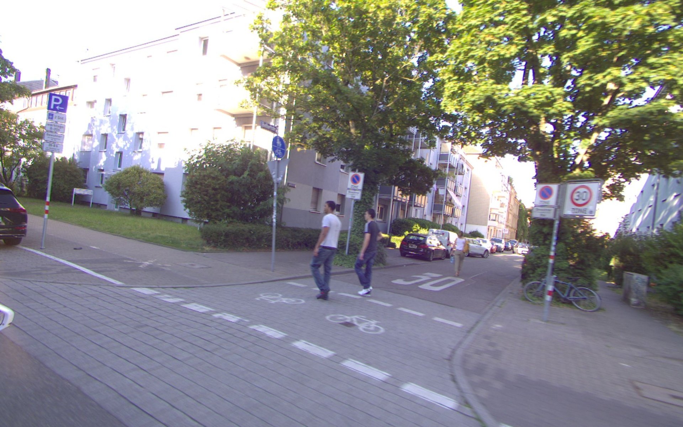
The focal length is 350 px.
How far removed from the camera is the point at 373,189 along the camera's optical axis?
46.1 ft

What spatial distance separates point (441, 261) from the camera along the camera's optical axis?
70.8 feet

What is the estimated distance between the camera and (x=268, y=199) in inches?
594

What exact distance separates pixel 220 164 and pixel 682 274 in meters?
14.2

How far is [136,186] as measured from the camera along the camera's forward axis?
20.5m

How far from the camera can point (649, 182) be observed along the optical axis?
24.4m

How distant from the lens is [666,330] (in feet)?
25.1

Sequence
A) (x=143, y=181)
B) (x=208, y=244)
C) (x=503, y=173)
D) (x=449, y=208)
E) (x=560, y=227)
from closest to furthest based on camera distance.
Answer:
(x=560, y=227) → (x=208, y=244) → (x=143, y=181) → (x=449, y=208) → (x=503, y=173)

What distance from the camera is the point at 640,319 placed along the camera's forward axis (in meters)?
8.68

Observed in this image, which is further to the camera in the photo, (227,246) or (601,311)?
(227,246)

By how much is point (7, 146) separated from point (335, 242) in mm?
29512

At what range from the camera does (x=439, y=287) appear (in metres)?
10.4

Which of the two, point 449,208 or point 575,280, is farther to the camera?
point 449,208

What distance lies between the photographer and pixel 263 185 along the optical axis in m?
14.3

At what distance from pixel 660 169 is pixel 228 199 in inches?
572

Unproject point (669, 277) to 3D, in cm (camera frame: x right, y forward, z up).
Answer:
(859, 924, -138)

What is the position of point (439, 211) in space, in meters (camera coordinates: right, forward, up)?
(10.93, 39.67, 1.26)

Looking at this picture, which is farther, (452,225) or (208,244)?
(452,225)

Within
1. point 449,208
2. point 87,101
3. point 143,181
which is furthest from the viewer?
point 449,208

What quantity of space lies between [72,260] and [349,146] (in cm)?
843

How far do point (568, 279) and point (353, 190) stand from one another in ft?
23.1

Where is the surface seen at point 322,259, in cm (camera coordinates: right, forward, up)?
(-40, 670, -67)

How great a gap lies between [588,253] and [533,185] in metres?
2.44
